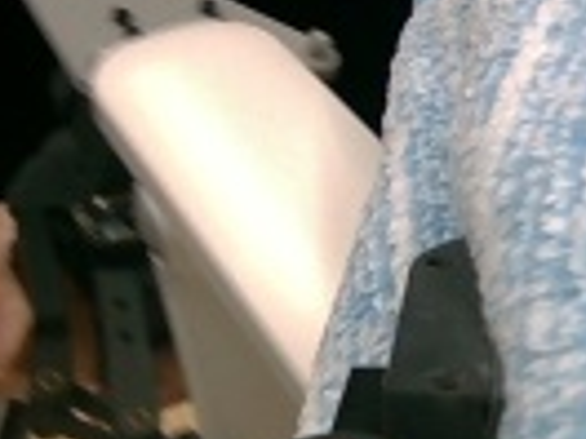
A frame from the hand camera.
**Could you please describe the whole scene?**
A smooth white piece with rounded corners slants across the middle of the photo, and a fluffy blue and white fabric fills much of the right side. A black gripper finger rests against the fabric at the lower right. Behind them, dark grey and metallic parts can be seen against a mostly black background, all rather blurry.

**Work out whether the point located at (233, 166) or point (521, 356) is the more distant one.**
point located at (233, 166)

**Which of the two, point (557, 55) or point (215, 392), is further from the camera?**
point (215, 392)

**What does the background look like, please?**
Dark, with blurry mechanical parts.

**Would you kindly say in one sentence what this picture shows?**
It is a blurry close-up of a fluffy blue and white fabric beside a black gripper finger, with a smooth white rounded piece and dark equipment behind.

